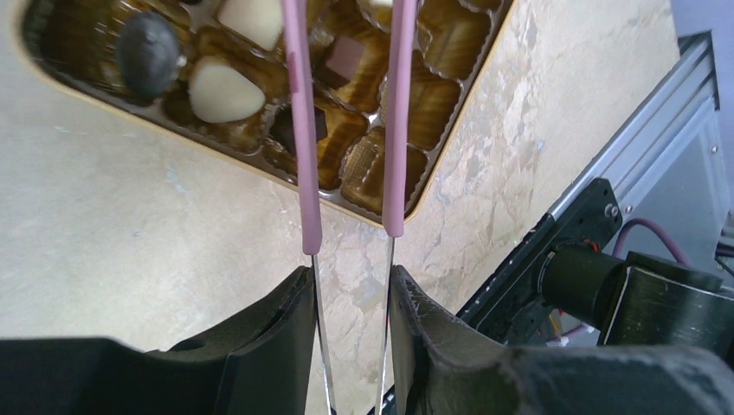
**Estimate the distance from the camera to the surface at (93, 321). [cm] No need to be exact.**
~20 cm

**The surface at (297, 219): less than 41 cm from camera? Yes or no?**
yes

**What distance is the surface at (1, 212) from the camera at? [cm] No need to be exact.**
~17 cm

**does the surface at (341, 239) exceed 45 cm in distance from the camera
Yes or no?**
no

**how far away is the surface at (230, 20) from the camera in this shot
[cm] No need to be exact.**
~17 cm

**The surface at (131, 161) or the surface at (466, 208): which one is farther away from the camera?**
the surface at (466, 208)

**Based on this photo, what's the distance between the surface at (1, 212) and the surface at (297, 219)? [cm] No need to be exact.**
~14 cm

